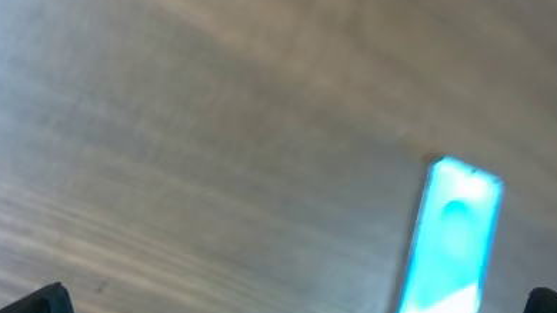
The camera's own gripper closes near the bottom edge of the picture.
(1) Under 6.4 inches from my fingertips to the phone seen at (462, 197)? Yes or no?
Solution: no
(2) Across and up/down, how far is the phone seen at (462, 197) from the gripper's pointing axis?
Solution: 4.8 inches to the right, 4.7 inches down
